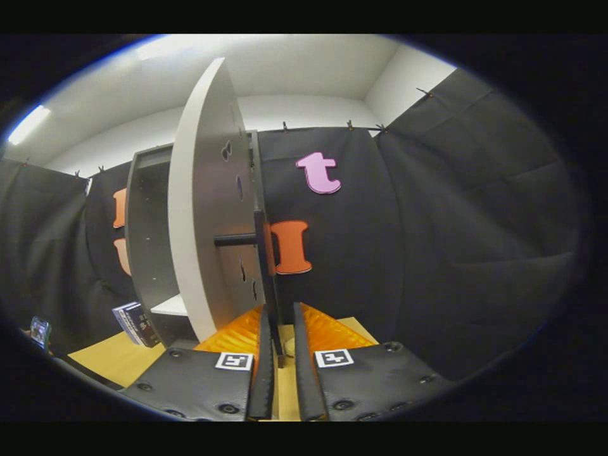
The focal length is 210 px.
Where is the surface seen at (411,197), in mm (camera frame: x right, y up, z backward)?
(518, 167, -896)

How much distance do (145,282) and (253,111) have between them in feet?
5.342

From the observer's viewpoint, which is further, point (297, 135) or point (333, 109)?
point (333, 109)

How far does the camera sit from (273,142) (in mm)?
942

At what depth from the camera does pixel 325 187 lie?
3.075ft

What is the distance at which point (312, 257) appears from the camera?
3.001 feet

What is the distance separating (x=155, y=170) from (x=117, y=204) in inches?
26.04

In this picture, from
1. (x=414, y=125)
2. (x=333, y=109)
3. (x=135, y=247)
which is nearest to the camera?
(x=135, y=247)

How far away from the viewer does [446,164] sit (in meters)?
0.704

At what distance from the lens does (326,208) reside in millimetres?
931

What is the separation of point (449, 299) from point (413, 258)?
294 millimetres

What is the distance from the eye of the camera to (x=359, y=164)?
0.962 m

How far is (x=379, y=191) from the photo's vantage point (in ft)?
3.135

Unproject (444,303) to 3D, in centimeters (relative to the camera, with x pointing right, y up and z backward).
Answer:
(65.0, -36.9, -71.8)

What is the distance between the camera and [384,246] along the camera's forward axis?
93.2 centimetres

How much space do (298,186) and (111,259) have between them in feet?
3.821

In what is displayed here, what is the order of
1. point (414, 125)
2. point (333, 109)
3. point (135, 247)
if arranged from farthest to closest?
1. point (333, 109)
2. point (414, 125)
3. point (135, 247)

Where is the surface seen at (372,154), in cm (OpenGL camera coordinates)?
(36.3, 43.1, -97.4)

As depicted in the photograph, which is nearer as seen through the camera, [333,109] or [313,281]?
[313,281]

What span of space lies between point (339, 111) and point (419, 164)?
1163mm

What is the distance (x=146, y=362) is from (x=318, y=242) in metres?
0.921

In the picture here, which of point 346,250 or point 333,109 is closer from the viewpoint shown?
point 346,250

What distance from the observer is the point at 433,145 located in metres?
0.731
